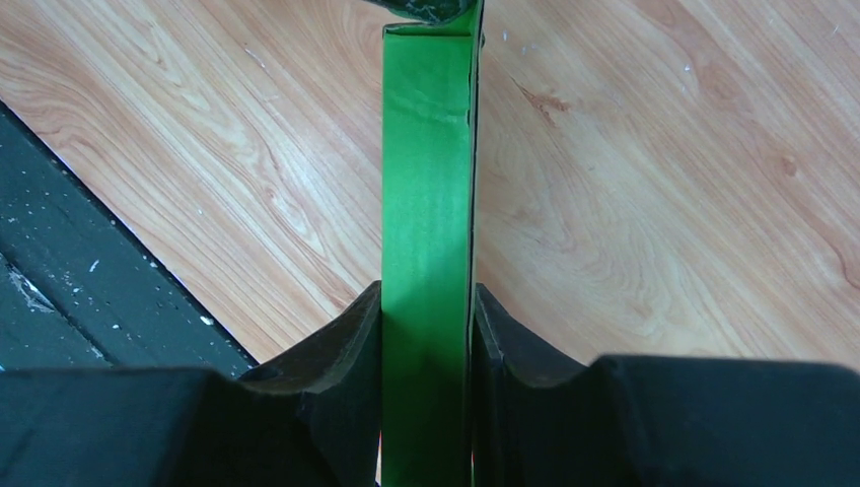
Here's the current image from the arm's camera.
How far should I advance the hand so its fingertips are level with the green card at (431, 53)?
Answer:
Around 19mm.
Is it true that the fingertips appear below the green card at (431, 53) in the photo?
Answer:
Yes.
